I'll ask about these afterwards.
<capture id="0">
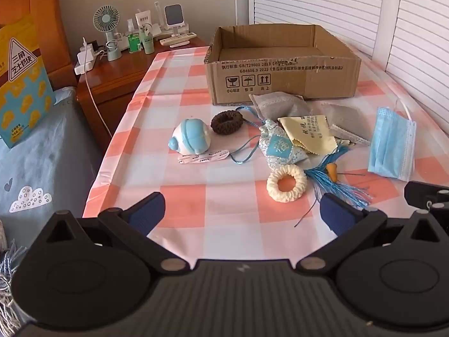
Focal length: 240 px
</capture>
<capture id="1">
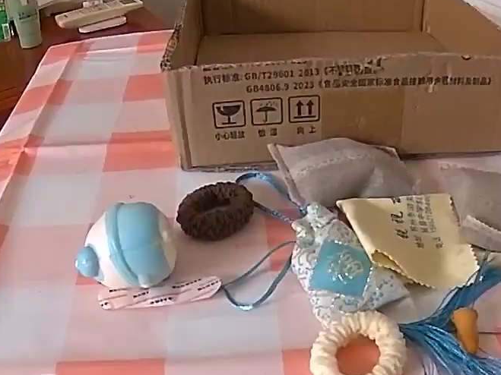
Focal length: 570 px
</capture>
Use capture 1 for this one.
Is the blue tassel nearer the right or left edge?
right
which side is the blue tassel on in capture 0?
right
